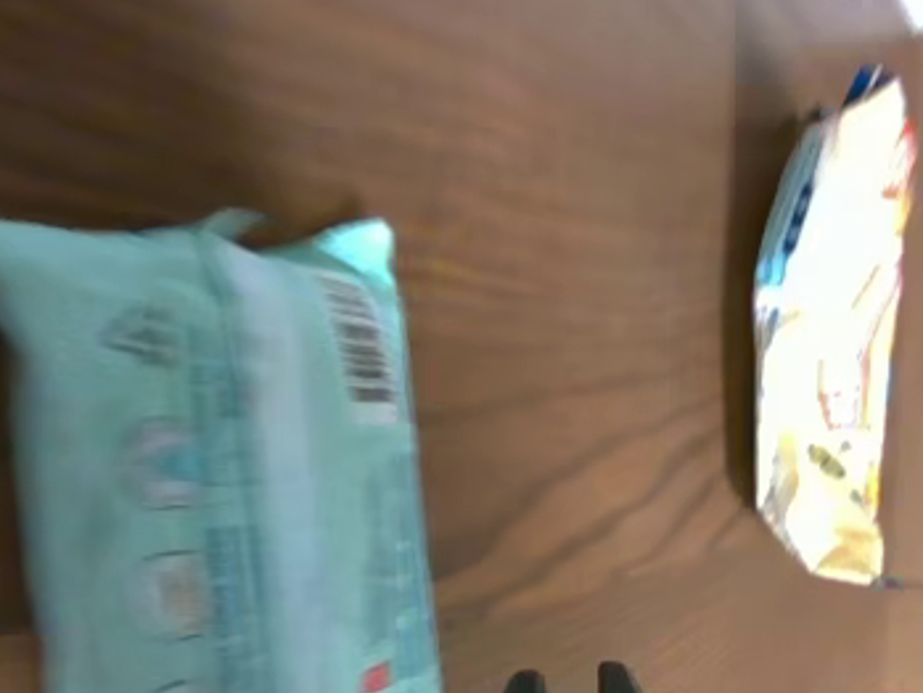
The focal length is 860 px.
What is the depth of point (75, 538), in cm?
11.8
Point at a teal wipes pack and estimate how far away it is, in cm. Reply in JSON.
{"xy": [215, 445], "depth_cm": 12.6}
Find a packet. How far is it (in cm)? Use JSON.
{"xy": [826, 279], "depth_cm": 34.5}
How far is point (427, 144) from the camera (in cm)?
20.3
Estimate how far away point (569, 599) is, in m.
0.26
